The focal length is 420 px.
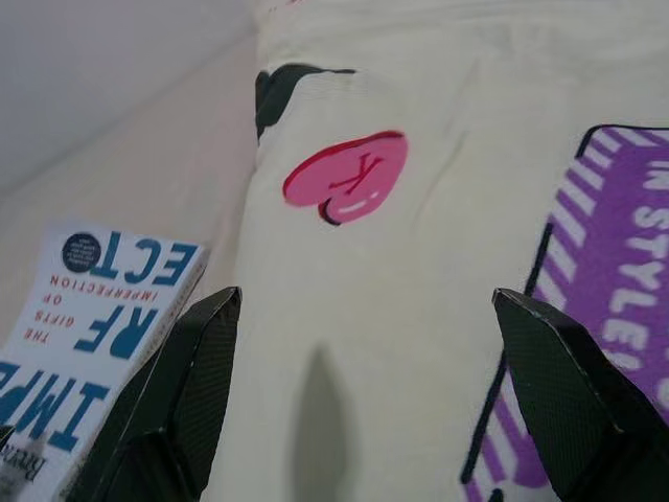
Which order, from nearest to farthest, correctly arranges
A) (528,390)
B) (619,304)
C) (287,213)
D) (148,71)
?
(528,390)
(619,304)
(287,213)
(148,71)

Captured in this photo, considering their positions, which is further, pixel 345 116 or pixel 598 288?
pixel 345 116

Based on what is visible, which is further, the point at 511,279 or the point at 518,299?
the point at 511,279

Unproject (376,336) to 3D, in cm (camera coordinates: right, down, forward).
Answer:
(1.5, 3.1, 14.6)

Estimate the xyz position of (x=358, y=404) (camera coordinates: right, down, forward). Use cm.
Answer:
(0.8, 5.1, 13.5)

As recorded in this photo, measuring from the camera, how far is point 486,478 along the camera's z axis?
0.378 feet

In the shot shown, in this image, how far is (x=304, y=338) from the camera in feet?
0.503

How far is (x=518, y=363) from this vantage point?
3.85 inches

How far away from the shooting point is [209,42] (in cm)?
85.1

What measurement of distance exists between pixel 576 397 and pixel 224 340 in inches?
2.76

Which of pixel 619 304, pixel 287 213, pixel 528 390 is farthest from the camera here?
pixel 287 213

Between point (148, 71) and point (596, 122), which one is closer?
point (596, 122)

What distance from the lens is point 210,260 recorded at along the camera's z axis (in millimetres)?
293

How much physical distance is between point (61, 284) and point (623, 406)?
14.46 inches

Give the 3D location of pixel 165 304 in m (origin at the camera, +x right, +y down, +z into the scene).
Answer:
(-0.113, 0.040, 0.283)

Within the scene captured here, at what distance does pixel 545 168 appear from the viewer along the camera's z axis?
6.32 inches

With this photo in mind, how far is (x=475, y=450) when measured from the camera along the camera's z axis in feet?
0.393

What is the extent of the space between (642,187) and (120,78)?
94.6 cm

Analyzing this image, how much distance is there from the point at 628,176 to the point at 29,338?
0.371m

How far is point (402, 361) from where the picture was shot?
5.46 inches

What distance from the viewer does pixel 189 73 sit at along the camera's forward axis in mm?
866

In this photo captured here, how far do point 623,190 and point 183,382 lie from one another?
0.503 feet

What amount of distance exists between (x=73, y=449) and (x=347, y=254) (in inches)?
7.48
